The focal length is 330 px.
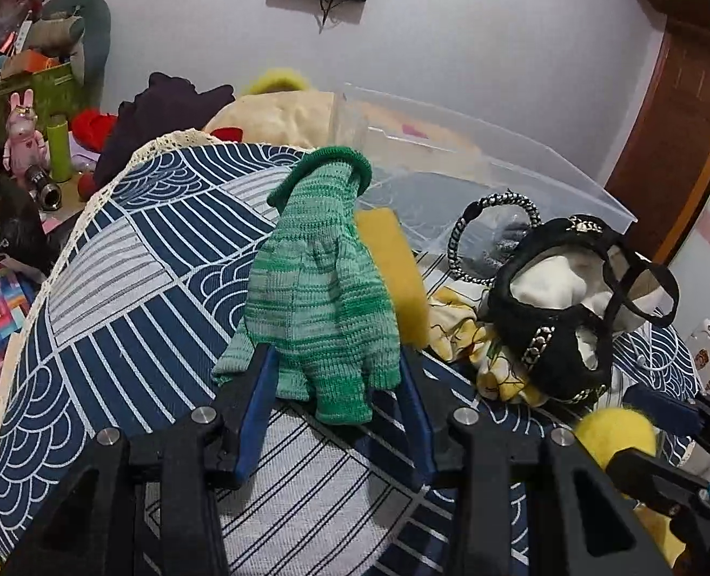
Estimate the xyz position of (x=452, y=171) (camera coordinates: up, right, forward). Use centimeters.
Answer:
(6.4, 5.5, 17.0)

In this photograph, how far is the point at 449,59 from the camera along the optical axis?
1.249m

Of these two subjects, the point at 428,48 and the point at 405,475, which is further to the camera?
the point at 428,48

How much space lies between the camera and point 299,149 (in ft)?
1.033

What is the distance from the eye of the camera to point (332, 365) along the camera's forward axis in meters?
0.112

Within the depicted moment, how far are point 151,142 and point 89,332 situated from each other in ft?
0.784

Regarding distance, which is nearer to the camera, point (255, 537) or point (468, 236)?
point (255, 537)

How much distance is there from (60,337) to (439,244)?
0.221 metres

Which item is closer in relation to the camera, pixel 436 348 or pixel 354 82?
pixel 436 348

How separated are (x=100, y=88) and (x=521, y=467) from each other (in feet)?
6.104

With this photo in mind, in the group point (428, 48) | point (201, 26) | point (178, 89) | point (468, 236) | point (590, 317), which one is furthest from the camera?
point (428, 48)

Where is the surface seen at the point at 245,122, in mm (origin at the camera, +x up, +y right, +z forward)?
(316, -208, 556)

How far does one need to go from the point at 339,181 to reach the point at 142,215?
0.136 metres

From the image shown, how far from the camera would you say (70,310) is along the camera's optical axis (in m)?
0.120

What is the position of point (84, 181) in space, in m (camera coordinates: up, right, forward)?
(0.233, -0.609, 0.536)

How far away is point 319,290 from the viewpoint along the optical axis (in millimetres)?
117

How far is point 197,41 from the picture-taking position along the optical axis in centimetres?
102.9

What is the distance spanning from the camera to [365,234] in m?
0.154

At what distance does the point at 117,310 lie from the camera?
0.129 metres

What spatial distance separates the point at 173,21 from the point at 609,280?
65.46 inches

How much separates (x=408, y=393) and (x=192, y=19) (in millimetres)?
1614

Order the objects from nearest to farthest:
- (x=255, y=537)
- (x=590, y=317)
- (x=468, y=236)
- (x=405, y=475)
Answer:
(x=255, y=537), (x=405, y=475), (x=590, y=317), (x=468, y=236)

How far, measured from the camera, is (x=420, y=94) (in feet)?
4.490
